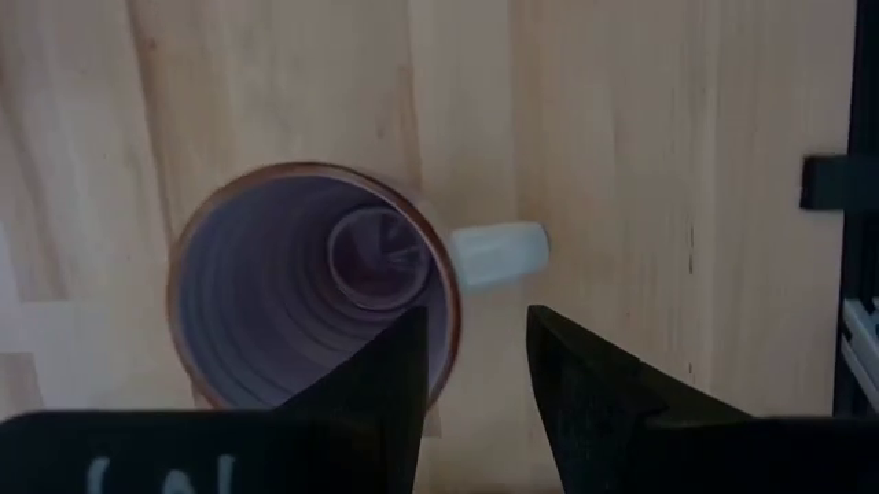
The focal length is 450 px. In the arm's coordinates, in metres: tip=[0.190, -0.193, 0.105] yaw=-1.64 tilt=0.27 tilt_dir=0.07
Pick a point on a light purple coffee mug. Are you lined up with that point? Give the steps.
Light purple coffee mug: at (309, 297)
Spot straight below the gripper: (472, 271)
Offset right in the picture ≈ -0.073 m
Offset up in the picture ≈ -0.008 m
Picture right, in the arm's axes = (cos(yaw), sin(yaw)) = (cos(-1.64), sin(-1.64)) = (-0.069, -0.998)
Picture up, in the arm's axes = (-sin(yaw), cos(yaw)) = (0.998, -0.069)
Move = offset right × picture right + offset up × picture up = -0.073 × (-0.069, -0.998) + (-0.008) × (0.998, -0.069) = (-0.003, 0.073) m
Goal = tip + move = (0.190, -0.193) + (-0.003, 0.073) = (0.187, -0.120) m
Distance to move = √((-0.003)² + 0.073²) = 0.073 m
Lined up (within 0.02 m)? 0.073 ≥ 0.02, so no
